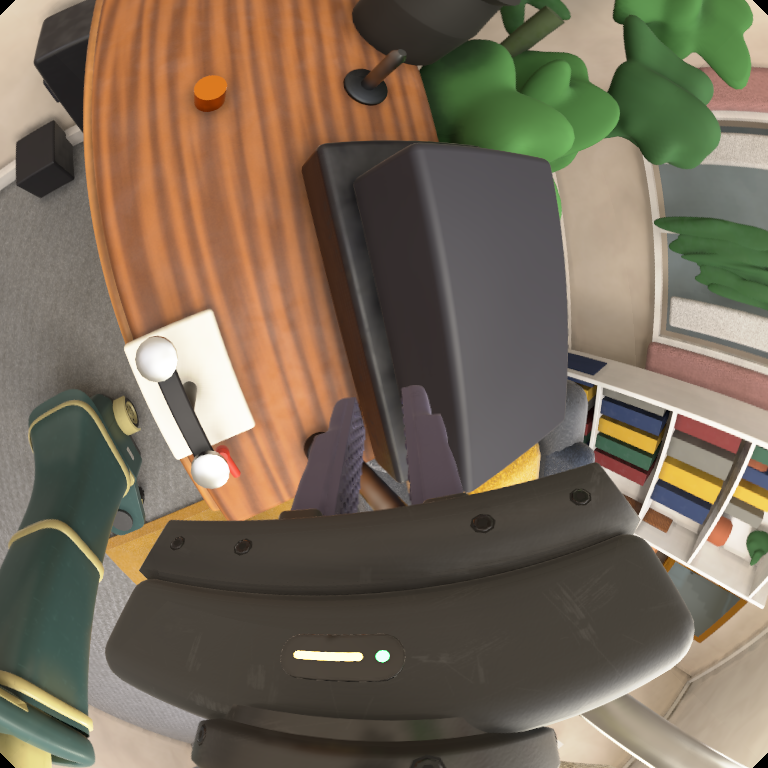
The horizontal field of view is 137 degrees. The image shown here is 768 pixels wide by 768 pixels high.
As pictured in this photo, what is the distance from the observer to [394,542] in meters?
0.055

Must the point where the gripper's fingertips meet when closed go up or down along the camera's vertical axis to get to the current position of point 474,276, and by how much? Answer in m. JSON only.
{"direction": "up", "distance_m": 0.103}

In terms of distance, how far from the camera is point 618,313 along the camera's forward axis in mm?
1812

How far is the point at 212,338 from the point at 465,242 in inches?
11.29

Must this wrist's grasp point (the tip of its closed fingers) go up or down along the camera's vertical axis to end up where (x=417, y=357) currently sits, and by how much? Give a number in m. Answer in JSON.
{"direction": "up", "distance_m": 0.039}

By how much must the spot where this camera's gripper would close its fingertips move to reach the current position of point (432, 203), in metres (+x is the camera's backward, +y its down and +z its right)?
(-0.064, -0.150, 0.037)

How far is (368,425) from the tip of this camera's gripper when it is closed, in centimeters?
31.1

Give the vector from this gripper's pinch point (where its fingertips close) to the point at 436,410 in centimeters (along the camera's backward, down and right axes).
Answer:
(-17.1, 1.5, 5.4)

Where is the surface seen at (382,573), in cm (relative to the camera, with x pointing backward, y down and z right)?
(-4.9, 3.3, 0.0)

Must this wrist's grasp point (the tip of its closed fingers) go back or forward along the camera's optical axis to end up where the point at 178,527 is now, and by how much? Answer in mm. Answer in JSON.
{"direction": "back", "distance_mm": 86}

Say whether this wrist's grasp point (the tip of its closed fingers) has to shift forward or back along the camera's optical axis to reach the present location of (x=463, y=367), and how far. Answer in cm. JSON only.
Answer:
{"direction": "forward", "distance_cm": 12.1}

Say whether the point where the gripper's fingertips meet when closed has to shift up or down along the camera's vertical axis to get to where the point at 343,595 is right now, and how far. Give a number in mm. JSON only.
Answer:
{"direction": "down", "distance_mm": 25}

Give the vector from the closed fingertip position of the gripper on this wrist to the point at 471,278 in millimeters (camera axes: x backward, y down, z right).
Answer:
(-100, -101, 74)

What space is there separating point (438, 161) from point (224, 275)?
0.264 meters

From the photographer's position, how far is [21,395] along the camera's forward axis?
0.715 meters

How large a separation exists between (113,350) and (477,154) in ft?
4.383

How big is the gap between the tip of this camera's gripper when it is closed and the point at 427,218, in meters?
0.159

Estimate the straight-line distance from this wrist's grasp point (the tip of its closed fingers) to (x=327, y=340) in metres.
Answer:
0.283

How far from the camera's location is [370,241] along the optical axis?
306 millimetres

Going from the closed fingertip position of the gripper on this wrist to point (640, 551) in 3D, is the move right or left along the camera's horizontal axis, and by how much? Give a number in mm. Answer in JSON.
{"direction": "right", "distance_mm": 44}
